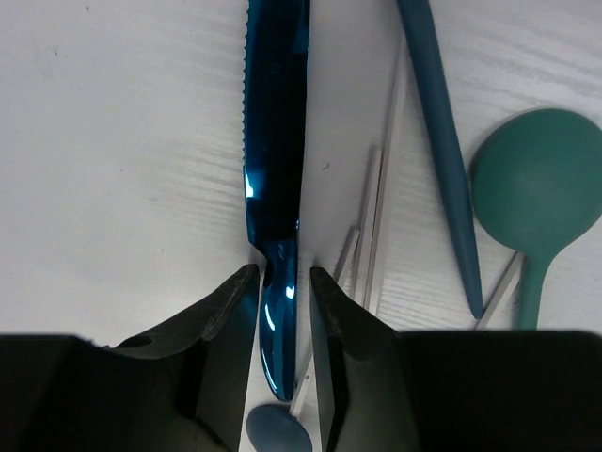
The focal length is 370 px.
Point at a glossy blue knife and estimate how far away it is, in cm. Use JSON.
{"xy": [277, 141], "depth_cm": 11.8}
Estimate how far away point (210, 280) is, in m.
0.155
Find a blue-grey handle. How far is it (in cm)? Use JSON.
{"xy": [442, 141], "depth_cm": 11.0}
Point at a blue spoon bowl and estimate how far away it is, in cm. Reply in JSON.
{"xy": [277, 428], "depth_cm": 19.8}
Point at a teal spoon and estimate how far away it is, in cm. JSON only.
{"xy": [536, 180], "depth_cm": 11.2}
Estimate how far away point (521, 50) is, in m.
0.099
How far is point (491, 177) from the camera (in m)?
0.113
